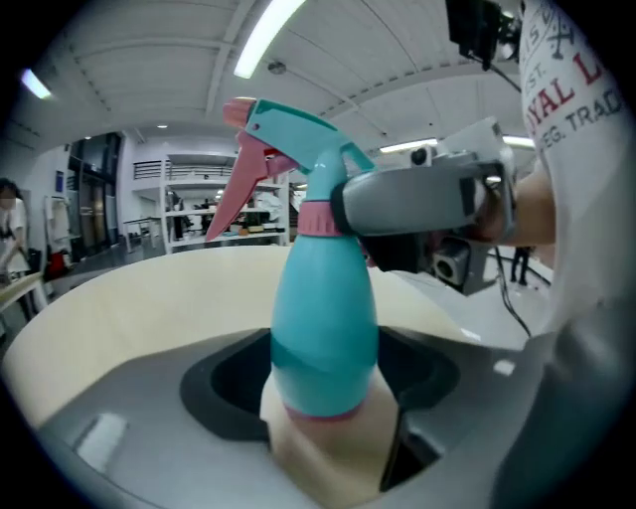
Q1. How far from the camera would you say point (425, 132) is?
A1. 2249 mm

Q2. I'd like the distance from the camera to point (415, 162).
A2. 119 mm

Q3. Taking depth into account, what's the distance between point (425, 132) and point (415, 162)?
A3. 3898 mm

